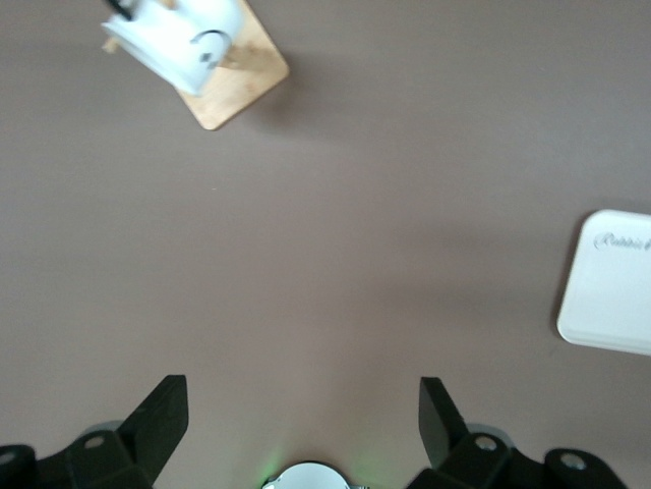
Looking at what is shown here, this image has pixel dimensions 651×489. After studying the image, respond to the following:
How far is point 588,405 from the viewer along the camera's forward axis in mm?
675

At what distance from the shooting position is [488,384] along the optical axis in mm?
679

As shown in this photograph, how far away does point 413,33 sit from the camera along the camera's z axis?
58.4 cm

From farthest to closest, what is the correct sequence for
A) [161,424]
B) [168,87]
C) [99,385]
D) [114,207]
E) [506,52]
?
[99,385]
[114,207]
[168,87]
[506,52]
[161,424]

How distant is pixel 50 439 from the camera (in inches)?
29.67

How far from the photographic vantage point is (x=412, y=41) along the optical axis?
0.59m

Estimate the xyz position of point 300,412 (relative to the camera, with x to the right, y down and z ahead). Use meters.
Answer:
(-0.051, 0.295, 0.711)

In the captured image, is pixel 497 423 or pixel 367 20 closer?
pixel 367 20

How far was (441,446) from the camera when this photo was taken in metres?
0.12

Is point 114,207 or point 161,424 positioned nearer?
point 161,424

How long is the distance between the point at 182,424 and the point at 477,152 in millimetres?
586

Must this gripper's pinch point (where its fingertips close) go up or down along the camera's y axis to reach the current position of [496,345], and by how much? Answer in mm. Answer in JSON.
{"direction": "down", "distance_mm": 102}

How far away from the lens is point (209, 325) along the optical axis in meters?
0.69

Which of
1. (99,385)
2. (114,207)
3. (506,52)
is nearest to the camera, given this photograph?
(506,52)

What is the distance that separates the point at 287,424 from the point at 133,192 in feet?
1.60

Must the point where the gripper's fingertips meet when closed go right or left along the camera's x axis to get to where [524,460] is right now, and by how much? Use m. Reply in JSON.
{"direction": "right", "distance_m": 0.063}

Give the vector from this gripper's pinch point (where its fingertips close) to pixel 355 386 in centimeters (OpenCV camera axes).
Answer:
(5.7, 18.1, 53.1)

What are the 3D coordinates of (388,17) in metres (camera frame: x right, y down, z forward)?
(0.088, -0.343, 0.581)

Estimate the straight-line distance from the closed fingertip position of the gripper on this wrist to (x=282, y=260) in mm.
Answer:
502

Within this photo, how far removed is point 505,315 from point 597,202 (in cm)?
22.8

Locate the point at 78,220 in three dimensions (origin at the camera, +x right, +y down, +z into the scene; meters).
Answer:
(-0.427, -0.048, 0.668)

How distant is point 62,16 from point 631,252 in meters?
0.96

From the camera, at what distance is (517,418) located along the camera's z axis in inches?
27.07

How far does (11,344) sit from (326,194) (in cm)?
64.2

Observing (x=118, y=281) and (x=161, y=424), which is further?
(x=118, y=281)

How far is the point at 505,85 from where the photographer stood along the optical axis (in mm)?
590

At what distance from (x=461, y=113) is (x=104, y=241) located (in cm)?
62.4
